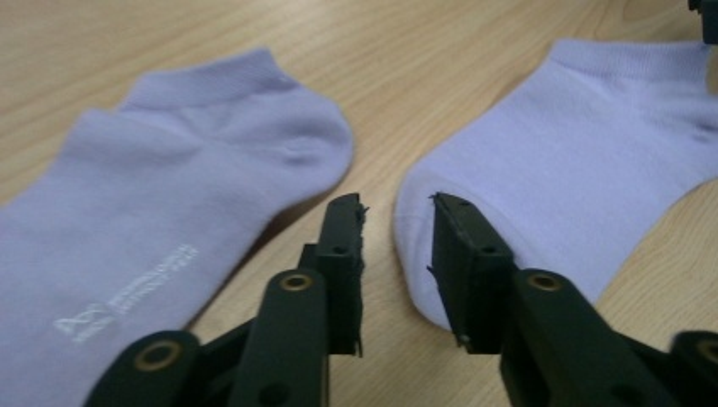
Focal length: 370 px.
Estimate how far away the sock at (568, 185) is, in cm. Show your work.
Physical size ≈ 8.3 cm
Edge pixels: (498, 104), (627, 254)
Size in pixels = √((627 − 498)² + (254 − 104)²) = 198 px
Distance from the camera = focal length × physical size ÷ size in pixels = 370 × 8.3 ÷ 198 = 15.5 cm
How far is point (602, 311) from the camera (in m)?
0.135
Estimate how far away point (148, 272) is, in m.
0.124
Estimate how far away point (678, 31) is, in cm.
20.4
